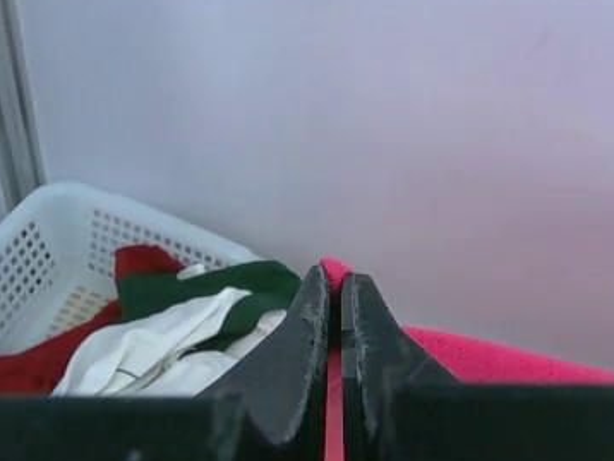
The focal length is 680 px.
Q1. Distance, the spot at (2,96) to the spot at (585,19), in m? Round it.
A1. 0.45 meters

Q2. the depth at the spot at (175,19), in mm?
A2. 485 millimeters

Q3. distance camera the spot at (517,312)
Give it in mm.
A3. 646 millimeters

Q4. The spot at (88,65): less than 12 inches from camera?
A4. nope

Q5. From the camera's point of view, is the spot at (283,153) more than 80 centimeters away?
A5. nope

